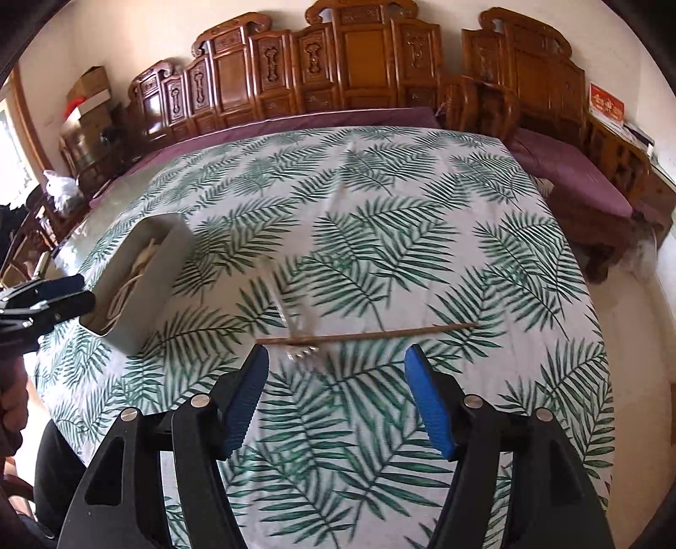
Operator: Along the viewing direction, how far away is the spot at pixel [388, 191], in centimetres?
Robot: I'd say 35.9 cm.
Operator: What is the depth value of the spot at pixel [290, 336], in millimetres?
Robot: The spot at pixel [290, 336] sits about 238 mm away.
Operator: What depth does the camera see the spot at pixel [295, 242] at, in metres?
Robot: 0.315 m or so.
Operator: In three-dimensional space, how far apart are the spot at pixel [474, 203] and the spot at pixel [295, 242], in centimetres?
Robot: Around 25.8 cm.
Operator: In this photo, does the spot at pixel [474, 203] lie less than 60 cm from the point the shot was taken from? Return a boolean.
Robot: True
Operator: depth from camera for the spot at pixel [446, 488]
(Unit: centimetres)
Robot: Estimated at 13.9 cm.
